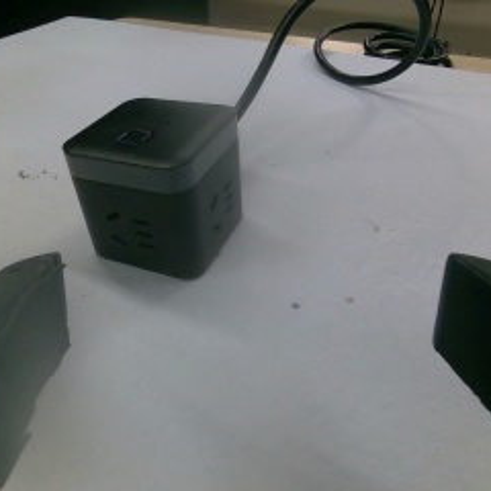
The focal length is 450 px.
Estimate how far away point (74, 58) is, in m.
0.472
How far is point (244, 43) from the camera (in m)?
0.454
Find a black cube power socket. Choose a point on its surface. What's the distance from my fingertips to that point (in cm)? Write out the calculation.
Where the fingertips would meet: at (245, 271), depth ≈ 11.2 cm
Black cube power socket: at (152, 158), depth ≈ 16.6 cm
Ahead = object depth − fingertip depth = 16.6 − 11.2 = 5.4 cm
Right of the fingertips ≈ -3.0 cm
Down from the fingertips ≈ -3.9 cm
Distance = √(ahead² + right² + down²) = √(5.4² + (-3.0)² + (-3.9)²) = 7.3 cm
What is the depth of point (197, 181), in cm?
17.1
